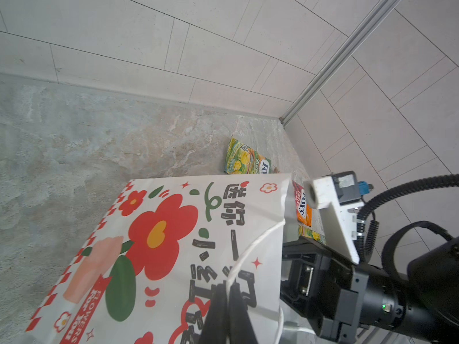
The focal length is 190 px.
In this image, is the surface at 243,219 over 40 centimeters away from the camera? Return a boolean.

False

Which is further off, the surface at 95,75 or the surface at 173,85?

The surface at 173,85.

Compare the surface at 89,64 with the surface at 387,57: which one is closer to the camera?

The surface at 89,64.

